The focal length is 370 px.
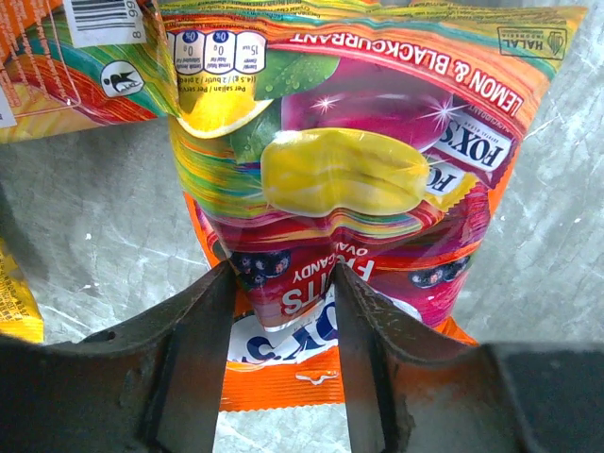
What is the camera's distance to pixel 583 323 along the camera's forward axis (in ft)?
0.641

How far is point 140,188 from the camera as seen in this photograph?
0.150 metres

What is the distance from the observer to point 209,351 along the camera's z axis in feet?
0.341

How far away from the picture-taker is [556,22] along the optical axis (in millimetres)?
104

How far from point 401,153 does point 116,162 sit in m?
0.109

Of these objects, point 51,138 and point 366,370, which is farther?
point 51,138

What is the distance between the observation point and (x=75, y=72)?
3.71 inches

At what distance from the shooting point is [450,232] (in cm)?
12.6

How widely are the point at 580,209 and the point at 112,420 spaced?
7.61 inches

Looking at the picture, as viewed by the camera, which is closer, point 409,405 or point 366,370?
point 409,405

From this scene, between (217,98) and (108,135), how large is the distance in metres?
0.063

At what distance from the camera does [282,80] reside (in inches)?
4.02

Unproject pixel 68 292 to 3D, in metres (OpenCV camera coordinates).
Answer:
(-0.108, 0.029, 0.170)

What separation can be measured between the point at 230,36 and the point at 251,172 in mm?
37

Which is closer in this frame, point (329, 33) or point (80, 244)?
point (329, 33)

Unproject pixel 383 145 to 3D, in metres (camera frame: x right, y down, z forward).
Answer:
(0.024, -0.024, 0.107)

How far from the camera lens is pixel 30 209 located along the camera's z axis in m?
0.152

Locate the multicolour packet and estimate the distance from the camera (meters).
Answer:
[349,170], 0.112 meters
